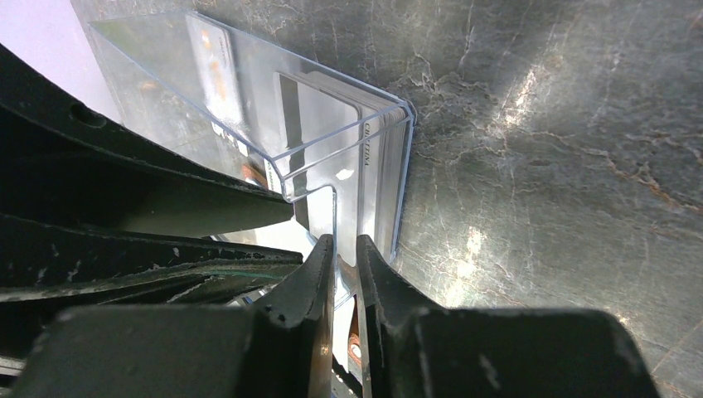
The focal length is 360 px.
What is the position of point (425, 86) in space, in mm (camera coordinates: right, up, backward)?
(27, 41, -128)

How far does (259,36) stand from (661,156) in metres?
0.181

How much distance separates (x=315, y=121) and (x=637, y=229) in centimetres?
12.7

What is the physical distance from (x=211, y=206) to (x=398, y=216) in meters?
0.083

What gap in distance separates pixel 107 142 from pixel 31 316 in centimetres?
5.1

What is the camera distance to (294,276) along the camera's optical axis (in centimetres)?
9.8

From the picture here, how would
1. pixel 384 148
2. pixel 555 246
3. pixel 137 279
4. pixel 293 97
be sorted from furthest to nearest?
pixel 293 97 > pixel 384 148 > pixel 555 246 > pixel 137 279

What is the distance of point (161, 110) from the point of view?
408 mm

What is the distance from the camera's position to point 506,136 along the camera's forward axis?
11.3cm

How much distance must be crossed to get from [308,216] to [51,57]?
56.4 cm

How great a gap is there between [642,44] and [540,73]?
0.88 inches

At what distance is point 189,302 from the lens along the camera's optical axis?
0.419 ft

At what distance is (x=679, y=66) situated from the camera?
0.077 meters

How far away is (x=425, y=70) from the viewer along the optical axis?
0.409 feet

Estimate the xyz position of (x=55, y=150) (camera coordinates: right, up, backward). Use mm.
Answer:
(-82, 14, -99)

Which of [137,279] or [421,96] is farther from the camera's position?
[421,96]

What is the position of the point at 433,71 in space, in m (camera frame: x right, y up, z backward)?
(0.029, 0.044, -0.123)

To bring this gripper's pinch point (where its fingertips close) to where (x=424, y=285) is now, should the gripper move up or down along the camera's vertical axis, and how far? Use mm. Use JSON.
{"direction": "down", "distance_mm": 26}

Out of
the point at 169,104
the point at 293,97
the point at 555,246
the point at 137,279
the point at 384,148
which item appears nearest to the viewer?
the point at 137,279

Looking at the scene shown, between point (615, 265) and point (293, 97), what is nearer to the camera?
point (615, 265)

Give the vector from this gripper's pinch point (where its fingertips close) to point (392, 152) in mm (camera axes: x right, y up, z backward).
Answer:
(19, 37, -1)

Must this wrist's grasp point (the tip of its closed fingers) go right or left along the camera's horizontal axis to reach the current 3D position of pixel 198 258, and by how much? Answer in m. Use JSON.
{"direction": "left", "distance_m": 0.045}

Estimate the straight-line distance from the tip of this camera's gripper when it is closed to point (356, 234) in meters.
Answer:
0.043

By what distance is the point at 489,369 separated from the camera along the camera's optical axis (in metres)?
0.030

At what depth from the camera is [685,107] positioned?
7.9 centimetres

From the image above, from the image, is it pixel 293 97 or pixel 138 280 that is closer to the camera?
pixel 138 280

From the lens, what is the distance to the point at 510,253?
132 millimetres
